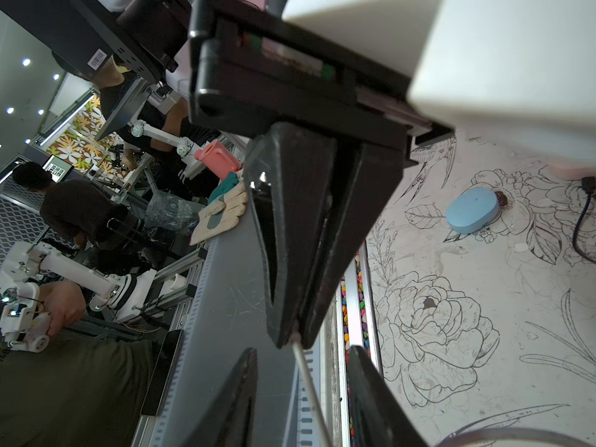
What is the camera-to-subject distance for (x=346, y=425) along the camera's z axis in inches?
12.02

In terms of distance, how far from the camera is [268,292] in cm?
11.0

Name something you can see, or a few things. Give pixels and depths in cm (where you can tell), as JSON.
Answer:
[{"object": "black cable", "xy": [584, 216]}, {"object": "light blue oval case", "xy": [472, 209], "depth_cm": 30.6}]

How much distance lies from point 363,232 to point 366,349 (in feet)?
0.962

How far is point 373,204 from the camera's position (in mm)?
89

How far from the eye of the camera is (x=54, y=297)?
70.5 cm

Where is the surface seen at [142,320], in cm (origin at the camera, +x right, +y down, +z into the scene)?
(-52.0, 30.1, 84.9)

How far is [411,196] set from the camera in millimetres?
402

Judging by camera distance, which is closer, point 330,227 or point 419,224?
point 330,227

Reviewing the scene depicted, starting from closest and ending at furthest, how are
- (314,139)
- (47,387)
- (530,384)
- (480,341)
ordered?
(314,139)
(530,384)
(480,341)
(47,387)

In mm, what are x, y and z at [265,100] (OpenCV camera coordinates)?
(-9, -32, 69)

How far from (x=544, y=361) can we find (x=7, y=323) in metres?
0.986

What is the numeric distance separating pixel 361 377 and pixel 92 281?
1.020 meters

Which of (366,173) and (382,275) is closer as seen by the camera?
(366,173)

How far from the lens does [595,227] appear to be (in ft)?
0.805

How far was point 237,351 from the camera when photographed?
0.484m

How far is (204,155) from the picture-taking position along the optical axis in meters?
0.880

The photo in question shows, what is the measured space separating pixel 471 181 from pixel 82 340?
3.429 ft
